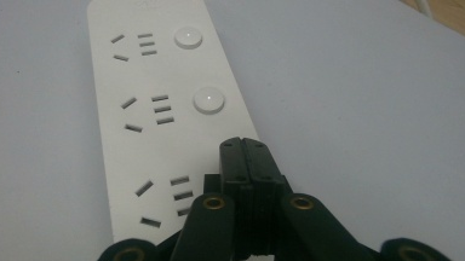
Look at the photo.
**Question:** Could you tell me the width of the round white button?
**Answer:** 15 mm

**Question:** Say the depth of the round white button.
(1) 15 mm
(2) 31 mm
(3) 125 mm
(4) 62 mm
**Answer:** 3

